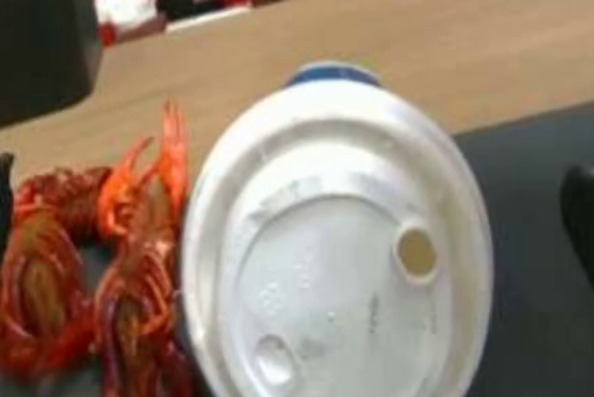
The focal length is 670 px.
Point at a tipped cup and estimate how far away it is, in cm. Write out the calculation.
Pixel: (336, 290)
Opposite edges: (180, 267), (493, 267)
Apparent size = 493 - 180 = 313 px
Physical size: about 8.8 cm
Depth = focal length * physical size / apparent size = 670 * 8.8 / 313 = 18.8 cm
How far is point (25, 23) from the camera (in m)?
0.48
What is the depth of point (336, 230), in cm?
18.1
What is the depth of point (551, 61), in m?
0.39
